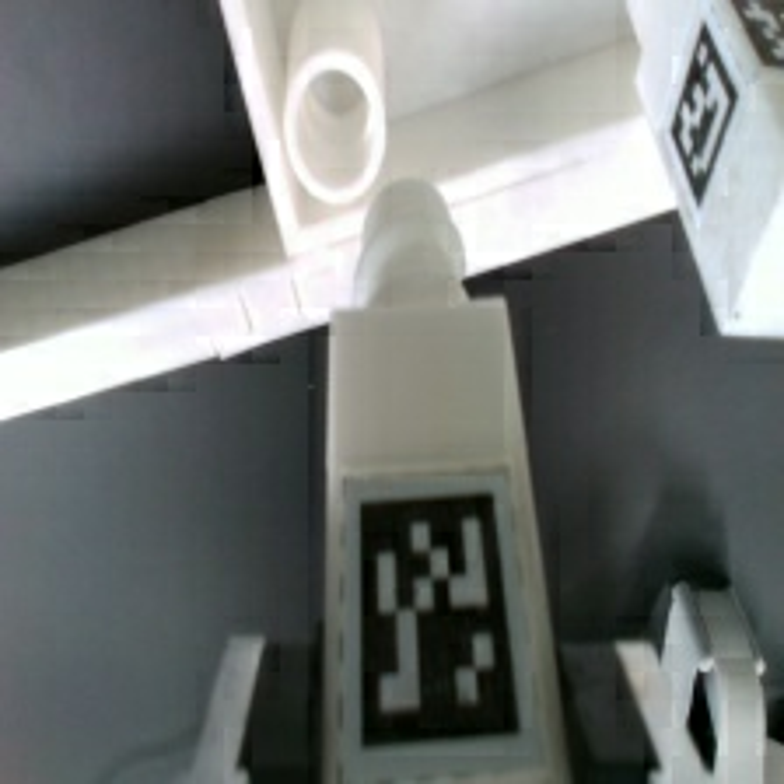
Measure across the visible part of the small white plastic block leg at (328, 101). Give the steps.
Real size ≈ 2.9 cm
Edges: (288, 101), (383, 101)
Apparent size = 383 - 288 = 95 px
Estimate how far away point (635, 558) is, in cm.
36.5
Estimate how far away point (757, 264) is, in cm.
13.0
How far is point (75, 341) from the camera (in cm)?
21.0
